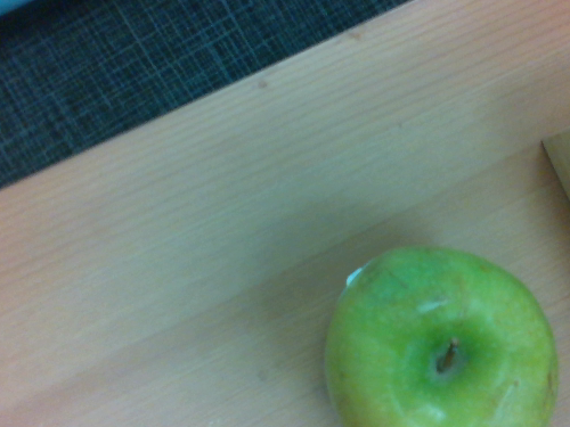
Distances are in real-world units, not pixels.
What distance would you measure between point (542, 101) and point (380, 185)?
0.065 m

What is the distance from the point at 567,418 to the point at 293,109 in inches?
5.59

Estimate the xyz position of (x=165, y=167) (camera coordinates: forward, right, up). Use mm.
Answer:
(236, -40, 15)

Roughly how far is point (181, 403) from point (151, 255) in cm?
5.0

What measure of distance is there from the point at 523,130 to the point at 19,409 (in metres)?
0.194

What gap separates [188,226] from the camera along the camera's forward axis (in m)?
0.235

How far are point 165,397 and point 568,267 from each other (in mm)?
145

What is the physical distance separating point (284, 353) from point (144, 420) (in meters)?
0.051

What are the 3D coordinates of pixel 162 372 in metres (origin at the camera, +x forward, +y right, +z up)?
(0.232, -0.041, -0.053)

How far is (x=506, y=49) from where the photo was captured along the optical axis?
0.243 m

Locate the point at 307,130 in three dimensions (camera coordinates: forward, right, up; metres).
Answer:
(0.239, 0.008, 0.029)

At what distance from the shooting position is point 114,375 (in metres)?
0.232

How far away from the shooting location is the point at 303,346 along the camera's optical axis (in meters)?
0.235

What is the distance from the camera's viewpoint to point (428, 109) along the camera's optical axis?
0.241m

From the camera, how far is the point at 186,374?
0.233m

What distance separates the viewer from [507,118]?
0.792ft

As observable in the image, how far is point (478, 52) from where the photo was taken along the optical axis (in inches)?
9.54

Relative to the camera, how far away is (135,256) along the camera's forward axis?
234mm
